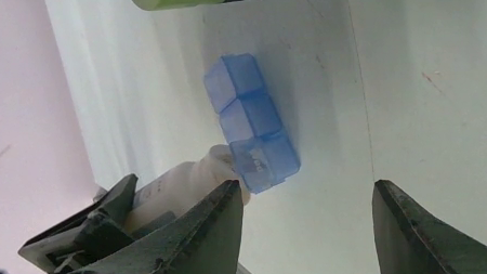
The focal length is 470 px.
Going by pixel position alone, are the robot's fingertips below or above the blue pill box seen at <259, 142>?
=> Below.
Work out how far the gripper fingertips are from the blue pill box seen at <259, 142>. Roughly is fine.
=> 14 cm.
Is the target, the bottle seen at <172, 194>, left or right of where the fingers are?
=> Left.
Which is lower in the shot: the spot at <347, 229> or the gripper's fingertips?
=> The spot at <347, 229>.
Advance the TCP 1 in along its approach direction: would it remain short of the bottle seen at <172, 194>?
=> Yes.
